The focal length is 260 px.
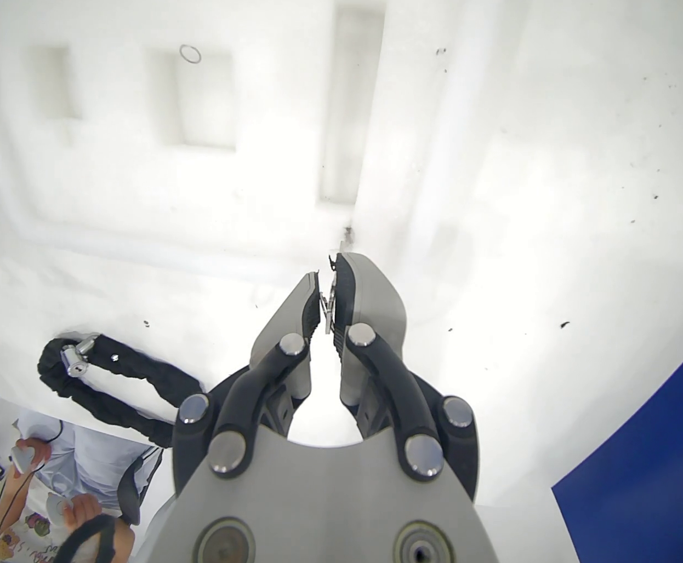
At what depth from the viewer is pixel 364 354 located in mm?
82

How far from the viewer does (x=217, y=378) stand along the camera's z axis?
1.008 ft

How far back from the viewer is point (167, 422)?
14.80 inches

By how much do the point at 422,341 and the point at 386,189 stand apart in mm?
153

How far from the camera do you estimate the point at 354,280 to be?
0.358ft

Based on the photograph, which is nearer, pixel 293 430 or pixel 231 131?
pixel 231 131

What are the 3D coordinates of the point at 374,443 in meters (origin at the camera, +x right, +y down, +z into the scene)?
(0.008, 0.039, 0.062)

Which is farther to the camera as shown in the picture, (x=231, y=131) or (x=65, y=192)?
(x=65, y=192)

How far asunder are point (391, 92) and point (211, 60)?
3.76 inches

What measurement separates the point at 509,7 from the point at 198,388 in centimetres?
42.3

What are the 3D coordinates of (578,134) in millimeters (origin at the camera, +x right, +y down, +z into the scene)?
(147, -91, 150)

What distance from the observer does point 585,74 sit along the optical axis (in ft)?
0.438

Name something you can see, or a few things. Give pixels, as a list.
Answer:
- small metal key (328, 312)
- small ring (189, 54)

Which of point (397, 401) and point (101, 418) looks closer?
point (397, 401)

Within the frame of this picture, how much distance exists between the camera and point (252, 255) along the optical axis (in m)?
0.175

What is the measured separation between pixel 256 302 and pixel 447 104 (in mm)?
208

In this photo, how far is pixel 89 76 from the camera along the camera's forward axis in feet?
0.431

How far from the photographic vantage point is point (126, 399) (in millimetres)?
359
